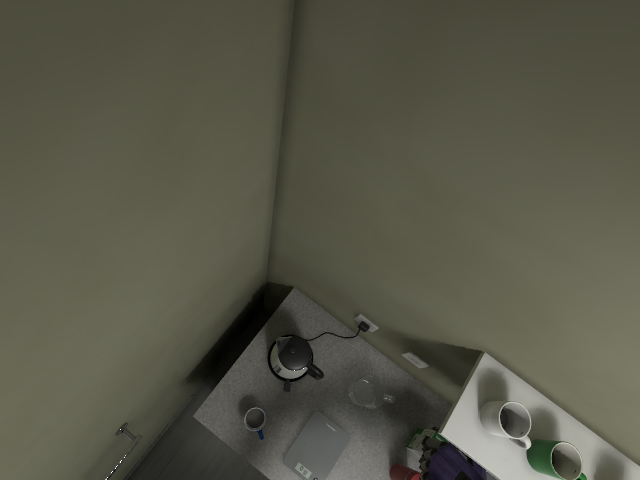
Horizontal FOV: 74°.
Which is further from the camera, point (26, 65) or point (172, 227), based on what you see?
point (172, 227)

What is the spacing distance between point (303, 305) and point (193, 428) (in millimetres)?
1165

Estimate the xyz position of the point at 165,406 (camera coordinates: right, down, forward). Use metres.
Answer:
(-0.675, 0.727, 1.860)

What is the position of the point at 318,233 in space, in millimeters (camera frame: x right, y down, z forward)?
(-4, -18, 1193)

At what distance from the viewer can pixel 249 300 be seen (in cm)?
199.0

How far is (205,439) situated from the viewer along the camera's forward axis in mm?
2358

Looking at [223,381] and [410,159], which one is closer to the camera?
[410,159]

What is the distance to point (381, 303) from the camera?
1311 millimetres

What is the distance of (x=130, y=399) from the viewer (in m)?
1.25

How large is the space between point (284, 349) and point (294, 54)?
1.05 meters

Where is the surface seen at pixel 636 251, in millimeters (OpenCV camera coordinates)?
(423, 15, 569)

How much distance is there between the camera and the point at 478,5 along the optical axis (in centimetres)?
45.0

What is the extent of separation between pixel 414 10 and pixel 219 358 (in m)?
2.22

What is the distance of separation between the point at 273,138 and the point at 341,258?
0.47 m

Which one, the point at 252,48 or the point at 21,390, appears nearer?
the point at 252,48

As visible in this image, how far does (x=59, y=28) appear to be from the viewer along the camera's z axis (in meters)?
0.33

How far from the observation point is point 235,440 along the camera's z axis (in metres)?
1.56

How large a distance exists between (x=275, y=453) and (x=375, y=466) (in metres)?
0.38

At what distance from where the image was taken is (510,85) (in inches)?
19.58

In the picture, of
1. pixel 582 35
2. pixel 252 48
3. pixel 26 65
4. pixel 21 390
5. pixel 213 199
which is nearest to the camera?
pixel 26 65

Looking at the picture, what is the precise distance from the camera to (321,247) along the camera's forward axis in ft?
4.13

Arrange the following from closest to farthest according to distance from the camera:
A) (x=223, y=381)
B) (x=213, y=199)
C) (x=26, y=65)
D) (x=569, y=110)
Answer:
(x=26, y=65)
(x=569, y=110)
(x=213, y=199)
(x=223, y=381)

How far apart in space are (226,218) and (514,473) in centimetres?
90.8
